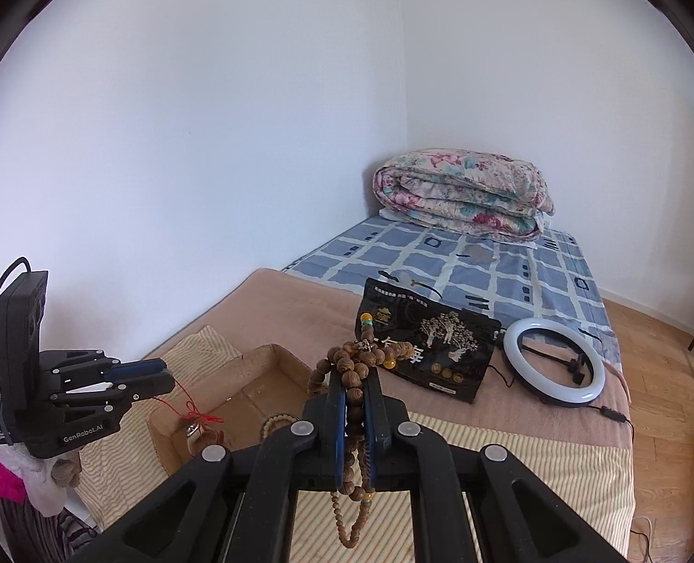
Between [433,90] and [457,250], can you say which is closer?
[457,250]

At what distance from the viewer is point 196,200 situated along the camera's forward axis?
21.99 inches

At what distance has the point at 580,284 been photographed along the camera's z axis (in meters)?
0.73

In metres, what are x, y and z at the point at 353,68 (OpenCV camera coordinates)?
(0.023, -0.834, 0.879)

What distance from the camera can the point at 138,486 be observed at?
256mm

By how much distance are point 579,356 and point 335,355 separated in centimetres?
58.9

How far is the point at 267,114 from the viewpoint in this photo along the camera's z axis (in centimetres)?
65.1

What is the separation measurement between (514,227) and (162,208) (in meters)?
1.13

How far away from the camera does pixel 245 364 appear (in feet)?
1.43

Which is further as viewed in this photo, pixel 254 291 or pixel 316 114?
pixel 316 114

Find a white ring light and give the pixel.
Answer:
[553,366]

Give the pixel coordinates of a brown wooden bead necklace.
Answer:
(346, 361)

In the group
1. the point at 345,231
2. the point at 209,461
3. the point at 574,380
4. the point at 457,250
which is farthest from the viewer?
the point at 345,231

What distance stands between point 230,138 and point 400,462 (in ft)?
2.34

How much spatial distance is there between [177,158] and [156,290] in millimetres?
290

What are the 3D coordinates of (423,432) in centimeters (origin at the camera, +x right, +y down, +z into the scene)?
(2.3, 4.5, 7.4)

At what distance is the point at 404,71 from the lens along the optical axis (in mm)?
1228

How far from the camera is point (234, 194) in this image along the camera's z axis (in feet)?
2.13

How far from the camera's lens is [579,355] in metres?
0.43
